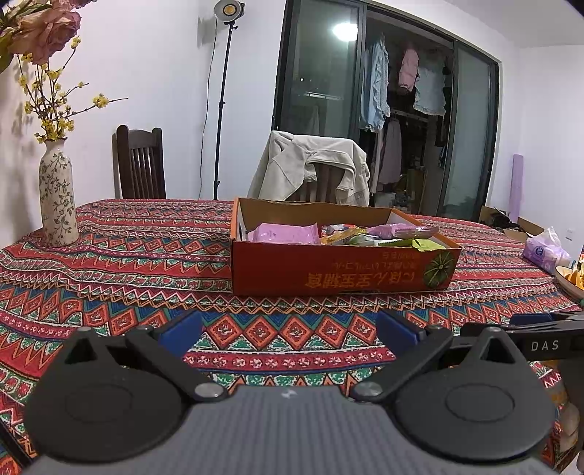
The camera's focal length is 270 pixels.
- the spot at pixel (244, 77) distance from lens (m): 1.685
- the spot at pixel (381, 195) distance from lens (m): 3.806
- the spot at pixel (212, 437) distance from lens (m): 0.042
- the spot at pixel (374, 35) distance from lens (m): 2.134
